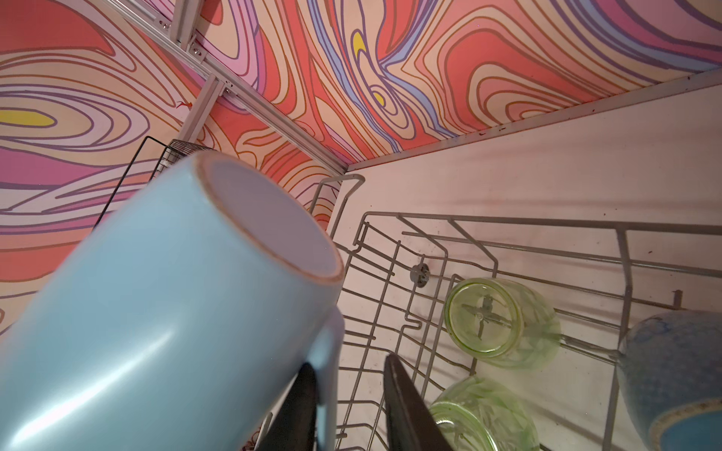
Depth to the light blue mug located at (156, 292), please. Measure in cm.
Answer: 5.5
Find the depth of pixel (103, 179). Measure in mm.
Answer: 455
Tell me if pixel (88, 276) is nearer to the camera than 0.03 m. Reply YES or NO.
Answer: NO
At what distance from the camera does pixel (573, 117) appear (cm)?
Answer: 36.4
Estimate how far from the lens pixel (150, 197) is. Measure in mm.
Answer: 61
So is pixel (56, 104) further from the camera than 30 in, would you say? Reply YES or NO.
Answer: NO
